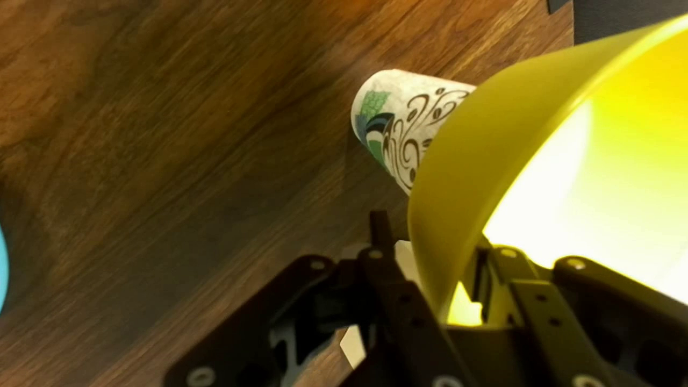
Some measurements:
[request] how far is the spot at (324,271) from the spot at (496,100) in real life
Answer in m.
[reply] 0.082
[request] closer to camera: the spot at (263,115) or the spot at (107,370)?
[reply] spot at (263,115)
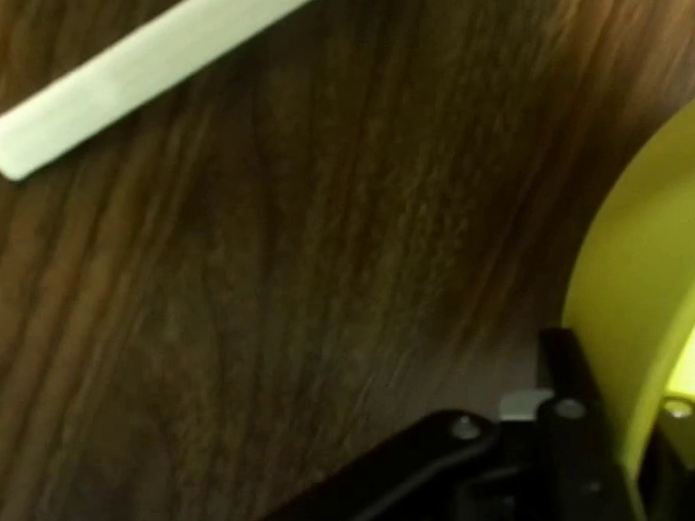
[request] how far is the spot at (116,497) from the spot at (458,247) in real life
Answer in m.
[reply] 0.103
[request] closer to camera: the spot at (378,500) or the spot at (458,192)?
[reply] spot at (378,500)
